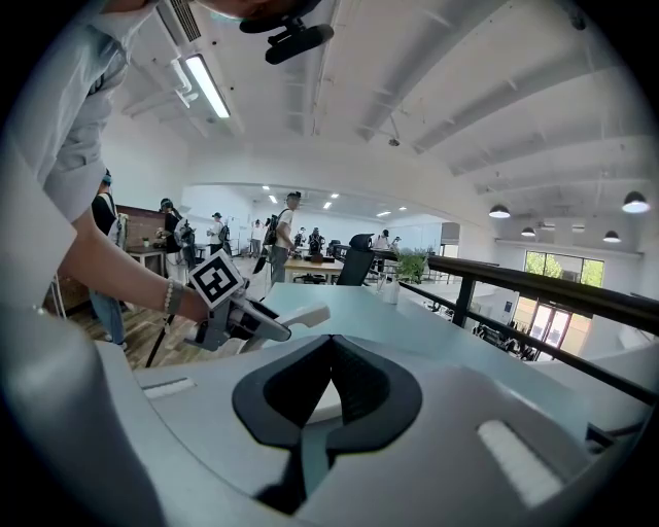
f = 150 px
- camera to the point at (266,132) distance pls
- Close to 264.9 centimeters.
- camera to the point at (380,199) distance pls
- Close to 338.6 centimeters.
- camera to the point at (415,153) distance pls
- Close to 312.1 centimeters.
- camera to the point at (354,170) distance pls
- Close to 309.2 centimeters.
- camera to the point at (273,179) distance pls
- Close to 285.0 centimeters.
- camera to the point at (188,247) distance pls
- Close to 261.2 centimeters.
